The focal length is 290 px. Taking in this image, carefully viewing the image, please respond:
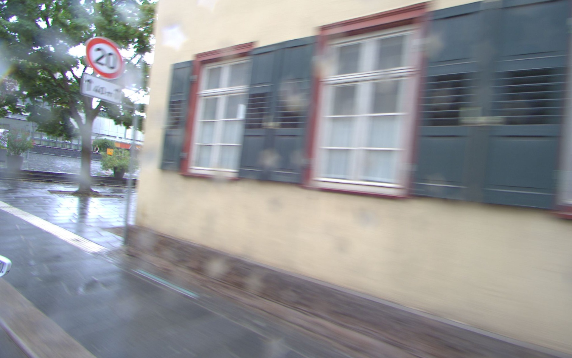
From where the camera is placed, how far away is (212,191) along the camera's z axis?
376cm

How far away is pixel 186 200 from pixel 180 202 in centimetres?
10

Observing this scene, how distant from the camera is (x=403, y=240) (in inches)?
98.0

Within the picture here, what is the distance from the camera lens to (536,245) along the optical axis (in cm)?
205

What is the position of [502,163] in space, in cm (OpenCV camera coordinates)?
(155, -16, 211)

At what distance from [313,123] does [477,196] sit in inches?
62.9

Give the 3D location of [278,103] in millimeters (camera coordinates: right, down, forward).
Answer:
(-96, -876, 3190)

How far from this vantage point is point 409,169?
2507 mm

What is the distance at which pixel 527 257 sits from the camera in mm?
2061

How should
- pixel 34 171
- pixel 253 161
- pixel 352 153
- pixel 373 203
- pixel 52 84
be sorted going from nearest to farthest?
pixel 373 203 < pixel 352 153 < pixel 253 161 < pixel 52 84 < pixel 34 171

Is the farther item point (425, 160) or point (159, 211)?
point (159, 211)

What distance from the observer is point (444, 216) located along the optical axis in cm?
237

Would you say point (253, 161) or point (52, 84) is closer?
point (253, 161)

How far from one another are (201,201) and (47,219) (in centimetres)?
465

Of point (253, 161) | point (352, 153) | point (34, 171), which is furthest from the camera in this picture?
point (34, 171)

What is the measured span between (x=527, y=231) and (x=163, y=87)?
463cm

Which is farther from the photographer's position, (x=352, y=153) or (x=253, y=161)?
(x=253, y=161)

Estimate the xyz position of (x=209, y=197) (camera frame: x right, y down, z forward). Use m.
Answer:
(-1.00, 0.12, 3.77)

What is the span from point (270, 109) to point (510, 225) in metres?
2.40

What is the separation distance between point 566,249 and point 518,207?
0.38 meters

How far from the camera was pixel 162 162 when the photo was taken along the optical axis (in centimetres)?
424

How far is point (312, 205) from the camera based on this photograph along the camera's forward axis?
299 cm

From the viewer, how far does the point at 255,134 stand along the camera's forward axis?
11.0 ft
